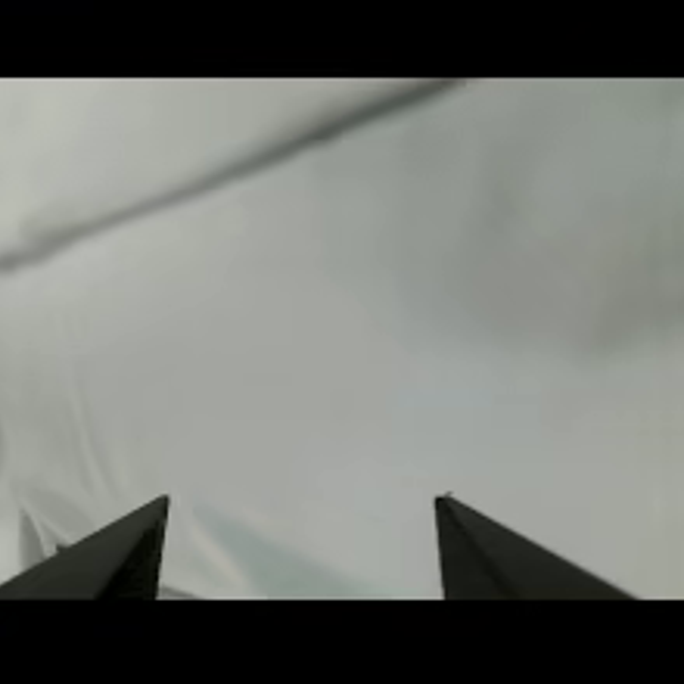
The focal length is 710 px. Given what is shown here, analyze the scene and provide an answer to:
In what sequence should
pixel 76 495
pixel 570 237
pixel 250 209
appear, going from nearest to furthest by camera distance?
1. pixel 570 237
2. pixel 250 209
3. pixel 76 495

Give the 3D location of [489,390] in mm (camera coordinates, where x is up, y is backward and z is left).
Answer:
(-16, -239, -49)

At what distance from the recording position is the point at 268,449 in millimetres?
318

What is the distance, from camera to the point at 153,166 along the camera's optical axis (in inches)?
12.83

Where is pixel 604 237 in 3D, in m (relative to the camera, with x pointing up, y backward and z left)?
(0.029, -0.203, -0.072)

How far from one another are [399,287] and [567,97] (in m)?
0.080

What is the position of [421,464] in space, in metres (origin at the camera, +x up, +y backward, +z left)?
(-0.046, -0.264, -0.029)

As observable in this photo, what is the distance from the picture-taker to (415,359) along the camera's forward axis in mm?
255

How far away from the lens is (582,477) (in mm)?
224

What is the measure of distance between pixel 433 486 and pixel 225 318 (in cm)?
12.0

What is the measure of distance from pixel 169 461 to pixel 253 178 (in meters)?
0.164

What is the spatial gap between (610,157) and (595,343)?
0.051 m

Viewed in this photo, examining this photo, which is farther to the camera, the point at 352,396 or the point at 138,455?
the point at 138,455

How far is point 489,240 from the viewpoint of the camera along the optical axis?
0.743ft

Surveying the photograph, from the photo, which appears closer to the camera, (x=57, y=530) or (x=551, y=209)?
(x=551, y=209)

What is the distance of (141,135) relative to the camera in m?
0.326

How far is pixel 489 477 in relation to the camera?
0.808 feet

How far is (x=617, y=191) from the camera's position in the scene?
0.199 metres

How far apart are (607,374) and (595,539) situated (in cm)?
5.4

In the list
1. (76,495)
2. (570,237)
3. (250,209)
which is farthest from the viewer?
(76,495)

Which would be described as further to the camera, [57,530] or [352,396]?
[57,530]

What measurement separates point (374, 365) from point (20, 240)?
26.9 centimetres

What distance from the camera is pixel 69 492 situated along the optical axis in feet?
1.493
